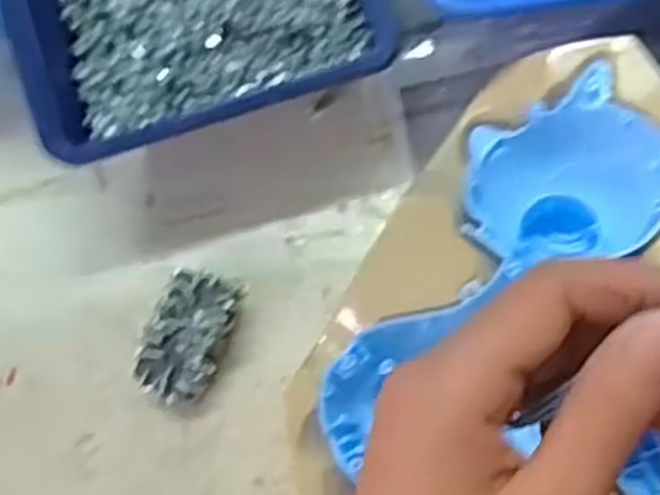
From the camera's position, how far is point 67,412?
0.387m

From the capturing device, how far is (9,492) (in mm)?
383

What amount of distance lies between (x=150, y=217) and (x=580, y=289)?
234 mm

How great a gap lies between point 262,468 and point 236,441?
0.016 m

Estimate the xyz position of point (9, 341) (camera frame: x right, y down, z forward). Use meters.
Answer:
(-0.139, 0.043, 0.403)

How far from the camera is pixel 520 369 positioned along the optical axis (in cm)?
21.1

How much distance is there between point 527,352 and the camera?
0.692 ft

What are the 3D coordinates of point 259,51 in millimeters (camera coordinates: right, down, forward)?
(-27, -76, 376)

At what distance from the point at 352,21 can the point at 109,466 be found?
0.207m

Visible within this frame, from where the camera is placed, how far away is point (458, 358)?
21.0 centimetres

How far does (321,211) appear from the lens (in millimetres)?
385

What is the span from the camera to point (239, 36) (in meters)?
0.377

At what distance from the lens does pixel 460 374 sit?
209 mm

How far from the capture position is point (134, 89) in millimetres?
374

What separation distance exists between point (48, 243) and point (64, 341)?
0.044 metres

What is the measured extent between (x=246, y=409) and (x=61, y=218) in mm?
121

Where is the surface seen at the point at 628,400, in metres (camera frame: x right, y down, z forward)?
(0.071, 0.037, 0.203)
